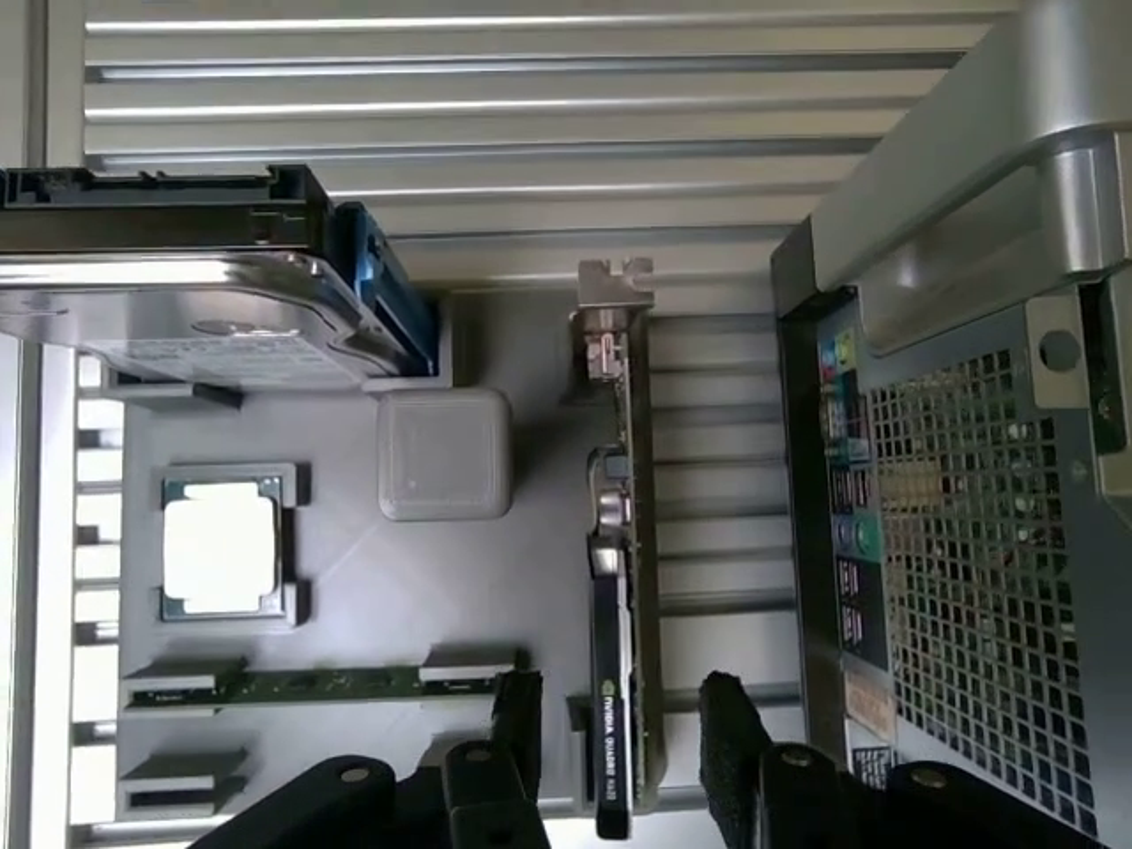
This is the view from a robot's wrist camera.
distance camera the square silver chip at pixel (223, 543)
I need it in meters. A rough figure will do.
approx. 0.27 meters
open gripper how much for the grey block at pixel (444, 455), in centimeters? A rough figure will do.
approx. 3 centimeters
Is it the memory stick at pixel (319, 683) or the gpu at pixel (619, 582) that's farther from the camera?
the memory stick
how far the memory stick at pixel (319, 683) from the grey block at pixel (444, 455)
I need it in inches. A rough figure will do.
approx. 6 inches
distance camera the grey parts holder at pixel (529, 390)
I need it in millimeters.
approx. 294 millimeters
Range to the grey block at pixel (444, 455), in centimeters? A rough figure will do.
approx. 15 centimeters
